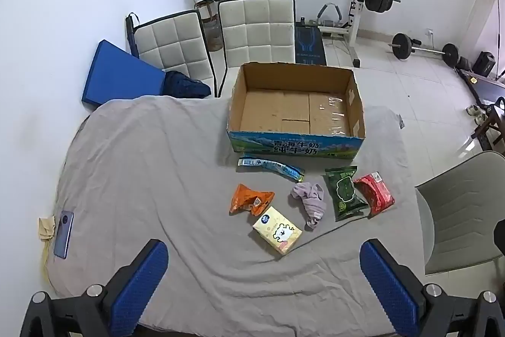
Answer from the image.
Listing the red packet @ (375, 193) and the yellow tissue pack @ (278, 234) by position from left to right, someone accidentally reversed the order. Which ended up last, the red packet @ (375, 193) or the yellow tissue pack @ (278, 234)?
Answer:
the yellow tissue pack
To make the red packet @ (375, 193) bump the blue packet @ (271, 167) by a sideways shove, should the shove go leftward or rightward, as the camera sees it?
Answer:
leftward
With left and right reversed by mistake, which of the green packet @ (344, 193) or the orange packet @ (249, 203) would be picked as 'the one on the right'?
Answer:
the orange packet
